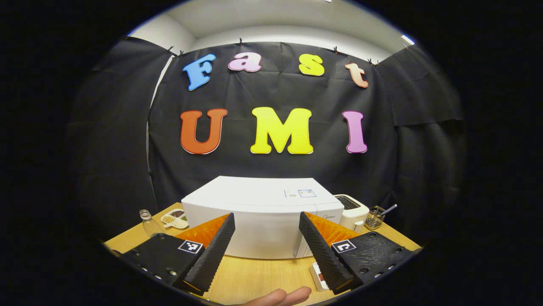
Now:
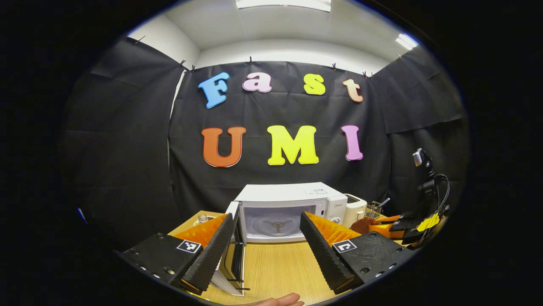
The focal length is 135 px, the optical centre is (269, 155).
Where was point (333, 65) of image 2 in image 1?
[334, 48]
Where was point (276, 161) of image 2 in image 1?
[261, 148]
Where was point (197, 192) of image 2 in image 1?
[174, 182]
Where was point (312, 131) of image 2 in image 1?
[307, 116]
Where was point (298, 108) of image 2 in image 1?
[291, 89]
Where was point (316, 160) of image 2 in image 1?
[310, 150]
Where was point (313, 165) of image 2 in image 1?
[306, 156]
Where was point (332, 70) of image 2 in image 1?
[333, 53]
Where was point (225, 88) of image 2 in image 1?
[209, 69]
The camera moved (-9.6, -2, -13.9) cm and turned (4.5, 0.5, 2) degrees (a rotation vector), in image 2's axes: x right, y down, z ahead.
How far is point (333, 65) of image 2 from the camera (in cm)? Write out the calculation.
In image 1: (334, 48)
Lens distortion: too large to triangulate
Depth ~ 93.3 cm
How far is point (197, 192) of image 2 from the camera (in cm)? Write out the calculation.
In image 1: (174, 182)
Lens distortion: too large to triangulate
Depth ~ 76.5 cm
